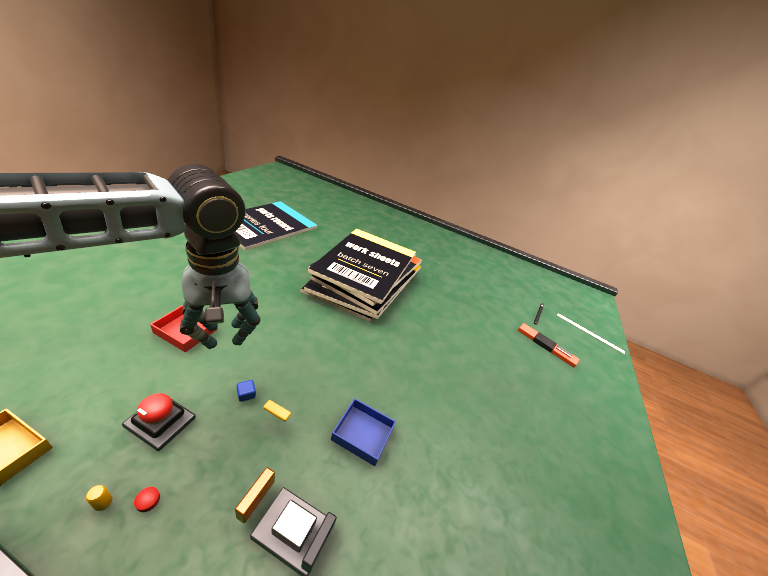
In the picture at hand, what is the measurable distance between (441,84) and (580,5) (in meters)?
0.785

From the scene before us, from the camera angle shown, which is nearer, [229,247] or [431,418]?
[229,247]

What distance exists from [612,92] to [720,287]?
1.380 meters

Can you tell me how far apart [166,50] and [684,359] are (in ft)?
14.175

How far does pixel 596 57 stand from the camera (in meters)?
1.737

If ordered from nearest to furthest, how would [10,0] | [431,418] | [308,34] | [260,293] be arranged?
[431,418], [260,293], [10,0], [308,34]

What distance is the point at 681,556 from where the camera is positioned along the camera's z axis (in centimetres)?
58.2

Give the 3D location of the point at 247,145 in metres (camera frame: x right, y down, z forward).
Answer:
(-1.259, -1.314, 2.972)

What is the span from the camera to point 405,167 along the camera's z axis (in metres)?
2.460

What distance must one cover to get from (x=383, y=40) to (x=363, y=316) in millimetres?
2099

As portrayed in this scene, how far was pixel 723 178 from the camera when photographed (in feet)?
5.778

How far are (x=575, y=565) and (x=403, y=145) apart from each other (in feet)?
7.871

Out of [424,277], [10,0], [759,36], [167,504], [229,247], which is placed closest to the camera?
[229,247]

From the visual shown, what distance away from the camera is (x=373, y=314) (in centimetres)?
85.6

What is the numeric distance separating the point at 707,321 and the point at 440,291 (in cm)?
222.2

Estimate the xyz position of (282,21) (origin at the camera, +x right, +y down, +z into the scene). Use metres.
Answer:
(-0.729, -1.914, 2.315)

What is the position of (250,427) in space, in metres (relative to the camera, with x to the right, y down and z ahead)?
(-0.247, 0.258, 0.597)

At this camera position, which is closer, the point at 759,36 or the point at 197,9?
the point at 759,36

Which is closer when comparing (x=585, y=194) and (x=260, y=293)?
(x=260, y=293)

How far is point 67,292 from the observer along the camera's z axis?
74.5cm

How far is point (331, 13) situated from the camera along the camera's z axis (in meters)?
2.160

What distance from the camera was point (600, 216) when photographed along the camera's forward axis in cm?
208.7

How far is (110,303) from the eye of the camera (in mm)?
747
